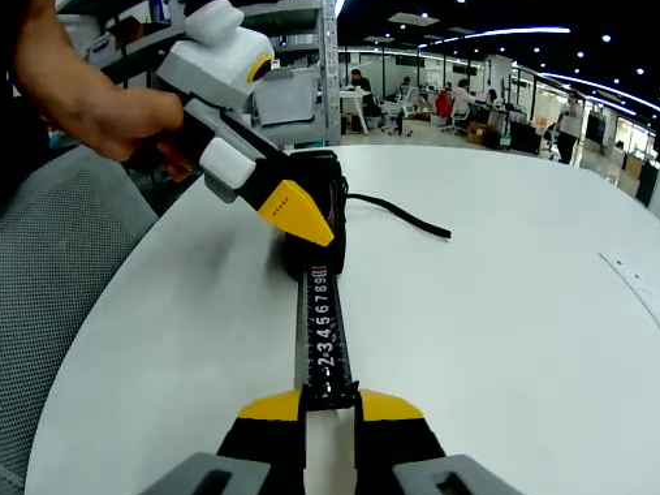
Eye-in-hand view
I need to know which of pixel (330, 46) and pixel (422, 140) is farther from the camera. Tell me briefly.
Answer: Pixel (422, 140) is the more distant one.
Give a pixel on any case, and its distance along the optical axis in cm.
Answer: (323, 203), 19.5cm
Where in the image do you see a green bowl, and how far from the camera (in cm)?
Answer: I'd need a view that shows the green bowl, and this one doesn't.
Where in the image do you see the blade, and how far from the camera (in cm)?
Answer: (323, 323), 15.2cm
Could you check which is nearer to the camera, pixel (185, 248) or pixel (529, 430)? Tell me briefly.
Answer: I'd say pixel (529, 430).
